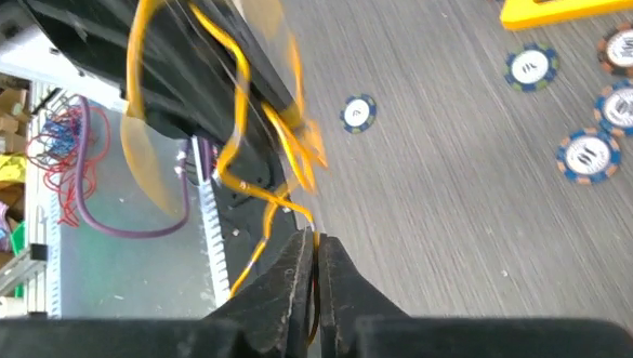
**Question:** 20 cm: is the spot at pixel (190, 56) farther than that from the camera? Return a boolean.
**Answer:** false

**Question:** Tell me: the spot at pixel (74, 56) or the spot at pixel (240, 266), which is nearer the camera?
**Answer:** spot at pixel (74, 56)

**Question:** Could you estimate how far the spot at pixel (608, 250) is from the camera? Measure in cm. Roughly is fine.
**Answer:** 31

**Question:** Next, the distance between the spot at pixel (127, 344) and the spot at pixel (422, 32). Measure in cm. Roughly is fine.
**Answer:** 45

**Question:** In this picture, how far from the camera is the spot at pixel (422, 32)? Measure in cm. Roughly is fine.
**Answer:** 44

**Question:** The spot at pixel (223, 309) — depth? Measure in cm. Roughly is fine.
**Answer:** 9

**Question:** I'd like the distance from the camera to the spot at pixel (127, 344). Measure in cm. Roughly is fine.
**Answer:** 3

